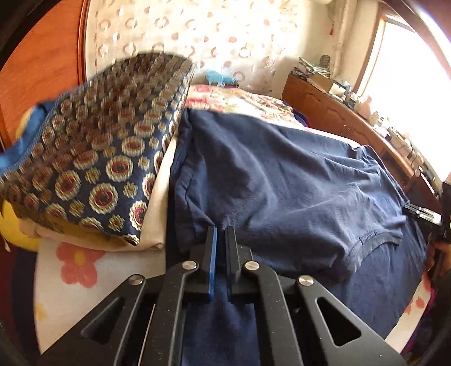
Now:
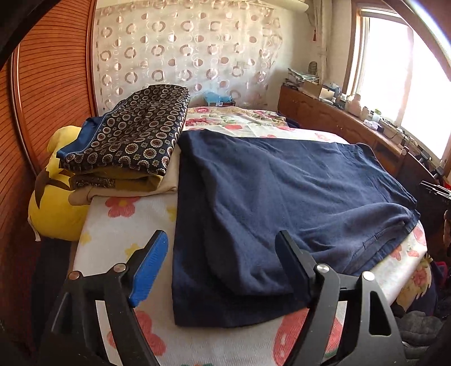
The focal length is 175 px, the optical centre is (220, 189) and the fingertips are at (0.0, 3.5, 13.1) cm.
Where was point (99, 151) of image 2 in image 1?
[21, 183]
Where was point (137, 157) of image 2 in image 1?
[77, 209]
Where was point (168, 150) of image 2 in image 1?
[145, 184]
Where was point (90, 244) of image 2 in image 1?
[46, 323]
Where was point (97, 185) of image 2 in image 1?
[41, 225]
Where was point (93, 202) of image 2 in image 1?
[40, 244]
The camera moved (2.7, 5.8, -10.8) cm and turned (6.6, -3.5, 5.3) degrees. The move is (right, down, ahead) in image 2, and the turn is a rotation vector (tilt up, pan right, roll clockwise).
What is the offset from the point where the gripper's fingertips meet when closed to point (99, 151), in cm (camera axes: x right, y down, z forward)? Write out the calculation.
Match in image 1: (21, 183)
Lens distortion: too large to triangulate
Depth by eye ≈ 16.3 cm
Right of the camera ≈ -14.2 cm
Down from the camera ≈ -4.5 cm
Offset = (right, down, depth) - fingertips = (-14.2, -4.5, 16.3) - (0.0, 3.5, 13.1) = (-14.2, -8.0, 3.2) cm
Between the fingers? no
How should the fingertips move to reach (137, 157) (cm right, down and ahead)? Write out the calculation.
Match in image 1: (77, 209)
Lens distortion: too large to triangulate
Depth by eye ≈ 17.3 cm
Right of the camera ≈ -9.1 cm
Down from the camera ≈ -3.6 cm
Offset = (right, down, depth) - fingertips = (-9.1, -3.6, 17.3) - (0.0, 3.5, 13.1) = (-9.1, -7.1, 4.2) cm
Between the fingers? no
